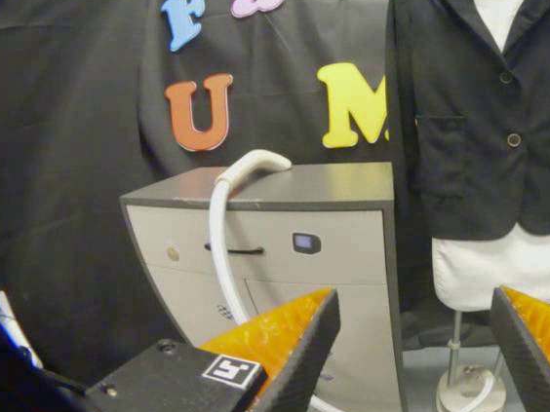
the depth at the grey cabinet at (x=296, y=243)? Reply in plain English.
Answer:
Roughly 48.2 centimetres.
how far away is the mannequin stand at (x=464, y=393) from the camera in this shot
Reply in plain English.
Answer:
Roughly 76.6 centimetres from the viewpoint.
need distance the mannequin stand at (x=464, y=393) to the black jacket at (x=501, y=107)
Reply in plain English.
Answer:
Approximately 106.0 centimetres.
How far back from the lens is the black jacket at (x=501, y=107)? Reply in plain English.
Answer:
Around 39.0 centimetres.
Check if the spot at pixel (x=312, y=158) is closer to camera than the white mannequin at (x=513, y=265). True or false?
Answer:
false
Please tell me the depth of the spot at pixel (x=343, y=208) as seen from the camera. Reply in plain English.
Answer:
It's about 43.8 centimetres away.
